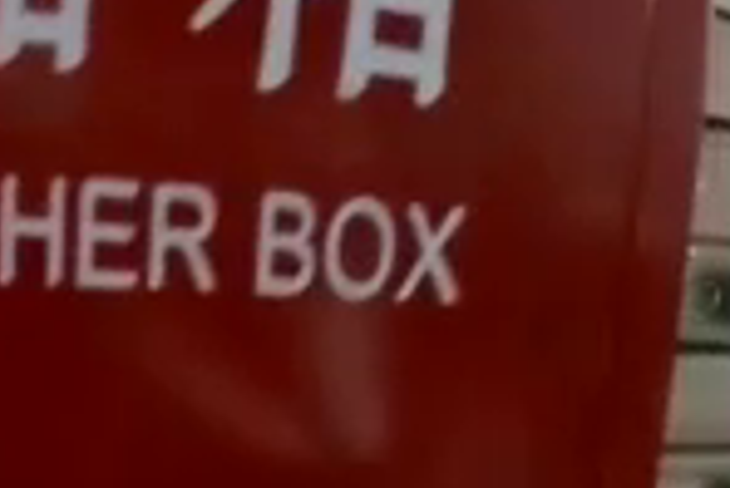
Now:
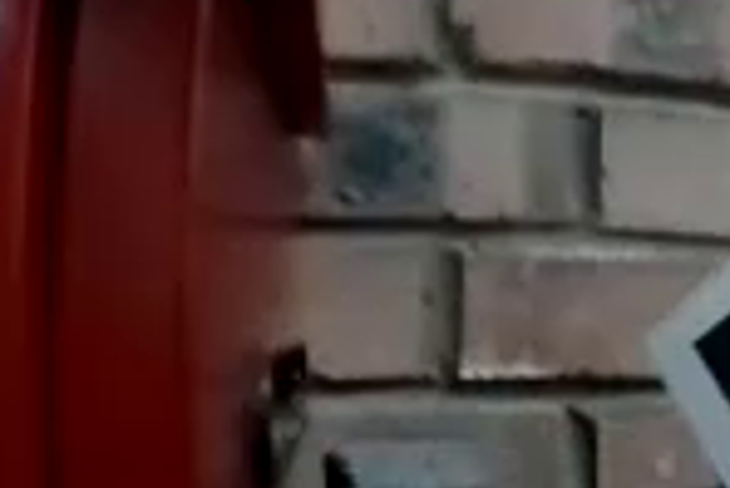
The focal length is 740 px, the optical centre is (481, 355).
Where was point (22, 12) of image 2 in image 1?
out of view
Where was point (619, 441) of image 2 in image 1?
hidden
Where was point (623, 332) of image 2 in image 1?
hidden
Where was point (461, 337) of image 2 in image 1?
hidden
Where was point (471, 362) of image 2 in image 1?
hidden
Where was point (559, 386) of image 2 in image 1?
hidden
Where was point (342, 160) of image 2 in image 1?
out of view
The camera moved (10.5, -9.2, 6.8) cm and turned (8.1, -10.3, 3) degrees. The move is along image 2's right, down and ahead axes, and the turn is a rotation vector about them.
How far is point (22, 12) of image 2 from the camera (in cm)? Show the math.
In image 1: out of view, so can't triangulate
Estimated depth ~ 6.8 cm
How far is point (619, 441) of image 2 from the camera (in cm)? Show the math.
In image 1: hidden, so can't triangulate
Estimated depth ~ 29.2 cm
